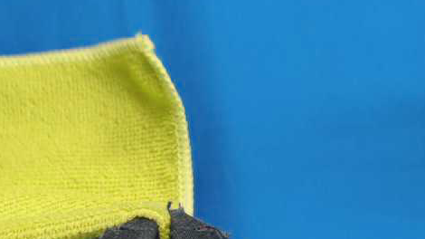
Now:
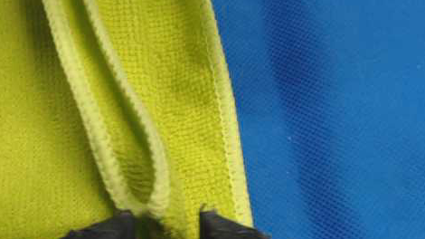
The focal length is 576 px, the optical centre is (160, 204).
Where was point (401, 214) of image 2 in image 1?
out of view
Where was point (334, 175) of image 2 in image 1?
out of view
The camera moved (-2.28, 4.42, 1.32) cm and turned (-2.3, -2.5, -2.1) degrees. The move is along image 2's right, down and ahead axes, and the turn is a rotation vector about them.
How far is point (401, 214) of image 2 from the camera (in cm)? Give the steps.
Match in image 1: out of view, so can't triangulate
Depth ≈ 16.6 cm
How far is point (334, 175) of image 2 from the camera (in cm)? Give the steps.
Match in image 1: out of view, so can't triangulate
Depth ≈ 17.0 cm
